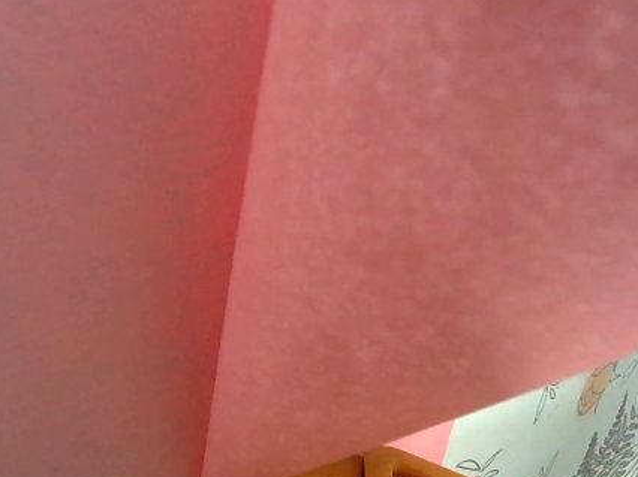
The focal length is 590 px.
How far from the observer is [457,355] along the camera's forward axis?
0.060 meters

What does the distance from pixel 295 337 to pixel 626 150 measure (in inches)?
1.42

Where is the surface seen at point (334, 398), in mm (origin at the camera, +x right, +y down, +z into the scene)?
(2, 18, 66)

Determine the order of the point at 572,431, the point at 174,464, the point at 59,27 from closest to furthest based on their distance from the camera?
the point at 59,27
the point at 174,464
the point at 572,431

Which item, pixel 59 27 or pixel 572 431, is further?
pixel 572 431

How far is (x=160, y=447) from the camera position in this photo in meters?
0.065

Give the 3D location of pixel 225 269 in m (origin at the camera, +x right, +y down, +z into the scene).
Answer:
(-0.010, 0.003, 0.063)

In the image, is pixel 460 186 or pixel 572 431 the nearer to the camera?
pixel 460 186

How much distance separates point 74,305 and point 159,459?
0.023 meters

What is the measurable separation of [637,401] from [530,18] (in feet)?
0.633

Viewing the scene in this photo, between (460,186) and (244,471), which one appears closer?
(460,186)

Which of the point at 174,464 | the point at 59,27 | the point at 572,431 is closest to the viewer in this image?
the point at 59,27

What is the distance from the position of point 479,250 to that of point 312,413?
1.11 inches

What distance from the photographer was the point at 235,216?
0.202 feet

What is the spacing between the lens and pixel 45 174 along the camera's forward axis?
49 mm

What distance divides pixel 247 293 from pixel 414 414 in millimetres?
24

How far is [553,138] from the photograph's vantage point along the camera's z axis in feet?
0.157

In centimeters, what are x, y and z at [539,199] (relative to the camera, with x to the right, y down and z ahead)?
(1.9, -0.3, 5.0)

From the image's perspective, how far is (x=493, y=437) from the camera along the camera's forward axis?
4.91 inches

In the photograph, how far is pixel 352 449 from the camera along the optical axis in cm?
7.1

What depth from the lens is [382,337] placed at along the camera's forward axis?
0.061 meters

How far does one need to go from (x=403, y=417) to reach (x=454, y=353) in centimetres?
1.2

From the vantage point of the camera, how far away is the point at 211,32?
5.4 centimetres
